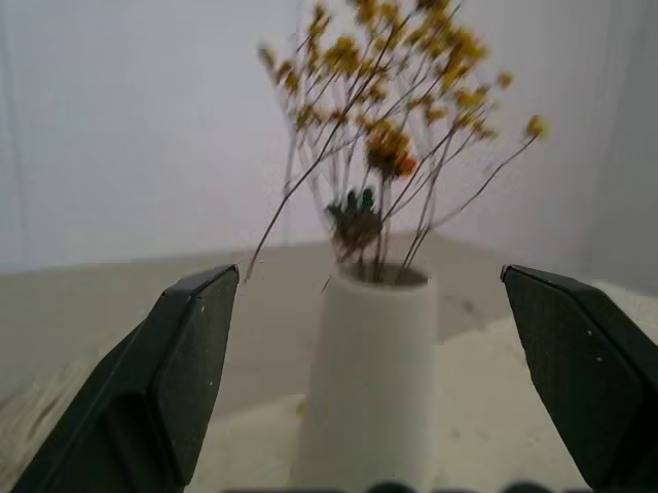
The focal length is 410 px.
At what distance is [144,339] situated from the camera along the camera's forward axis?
6.7 centimetres

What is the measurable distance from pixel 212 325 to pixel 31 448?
0.907 ft

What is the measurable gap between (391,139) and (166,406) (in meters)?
0.190

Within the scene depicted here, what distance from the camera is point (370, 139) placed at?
0.743ft

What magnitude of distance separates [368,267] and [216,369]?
145 millimetres

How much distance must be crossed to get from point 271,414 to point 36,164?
42.2 centimetres

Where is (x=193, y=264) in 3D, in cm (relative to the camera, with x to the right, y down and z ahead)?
(-21.2, 2.5, 63.8)

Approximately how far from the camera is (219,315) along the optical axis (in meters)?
0.091

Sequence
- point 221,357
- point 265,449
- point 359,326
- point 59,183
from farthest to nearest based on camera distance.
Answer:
point 59,183 → point 265,449 → point 359,326 → point 221,357

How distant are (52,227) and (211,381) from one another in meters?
0.542

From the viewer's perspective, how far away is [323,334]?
0.207 meters

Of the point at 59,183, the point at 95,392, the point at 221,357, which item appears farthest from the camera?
the point at 59,183

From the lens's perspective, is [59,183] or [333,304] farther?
[59,183]

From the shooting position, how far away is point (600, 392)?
6.8 centimetres

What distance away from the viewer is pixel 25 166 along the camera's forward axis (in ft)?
1.575

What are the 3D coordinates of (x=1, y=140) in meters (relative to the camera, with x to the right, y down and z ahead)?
(-0.378, -0.125, 0.462)

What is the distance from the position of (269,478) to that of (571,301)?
9.67 inches

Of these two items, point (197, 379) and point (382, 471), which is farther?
point (382, 471)

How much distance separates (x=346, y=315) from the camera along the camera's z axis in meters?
0.194

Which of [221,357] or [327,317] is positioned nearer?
[221,357]

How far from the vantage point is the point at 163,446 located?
65 millimetres

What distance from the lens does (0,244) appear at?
48.4 cm

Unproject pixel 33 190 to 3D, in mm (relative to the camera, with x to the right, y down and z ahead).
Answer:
(-361, -71, 490)
